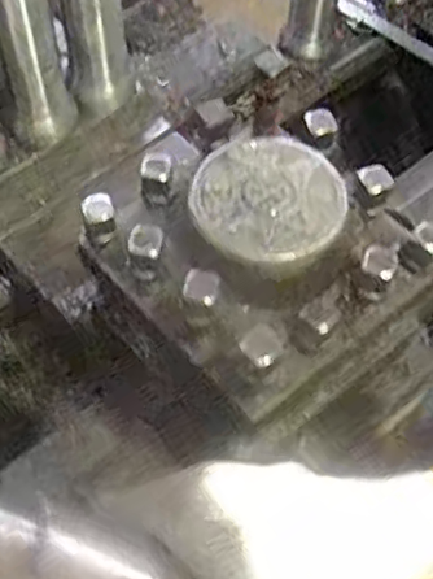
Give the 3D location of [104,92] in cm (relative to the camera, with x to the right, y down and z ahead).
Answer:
(-9.4, -16.2, 66.1)

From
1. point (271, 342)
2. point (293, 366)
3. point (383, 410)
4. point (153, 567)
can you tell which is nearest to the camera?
point (153, 567)

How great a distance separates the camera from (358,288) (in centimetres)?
41.7

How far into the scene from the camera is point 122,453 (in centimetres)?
57.0

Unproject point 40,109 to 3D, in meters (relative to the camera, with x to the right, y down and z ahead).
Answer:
(-0.140, -0.142, 0.631)

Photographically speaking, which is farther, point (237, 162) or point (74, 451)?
point (74, 451)

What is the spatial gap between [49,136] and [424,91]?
50.1 centimetres

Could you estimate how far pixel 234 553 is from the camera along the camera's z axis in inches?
10.50

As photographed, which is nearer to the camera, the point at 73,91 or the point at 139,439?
the point at 139,439

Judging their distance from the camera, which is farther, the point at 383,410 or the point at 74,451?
the point at 74,451

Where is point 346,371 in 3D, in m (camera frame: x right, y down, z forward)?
(0.080, 0.051, 0.488)

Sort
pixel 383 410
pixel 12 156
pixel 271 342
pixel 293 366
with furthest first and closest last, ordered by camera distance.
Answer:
1. pixel 12 156
2. pixel 383 410
3. pixel 293 366
4. pixel 271 342

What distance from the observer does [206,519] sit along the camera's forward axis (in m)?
0.274

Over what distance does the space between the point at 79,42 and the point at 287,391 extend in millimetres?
353

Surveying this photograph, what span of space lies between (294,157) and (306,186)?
0.79 inches

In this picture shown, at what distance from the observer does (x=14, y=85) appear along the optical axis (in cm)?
60.2

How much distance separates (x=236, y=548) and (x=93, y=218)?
0.218 m

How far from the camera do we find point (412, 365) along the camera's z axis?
52.6cm

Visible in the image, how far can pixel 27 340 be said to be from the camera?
691mm

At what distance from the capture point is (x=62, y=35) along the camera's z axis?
23.72 inches

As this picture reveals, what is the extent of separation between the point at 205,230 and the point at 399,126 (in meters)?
0.684

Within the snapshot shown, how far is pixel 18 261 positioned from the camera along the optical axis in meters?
0.619

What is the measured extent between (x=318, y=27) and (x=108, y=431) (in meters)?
0.460
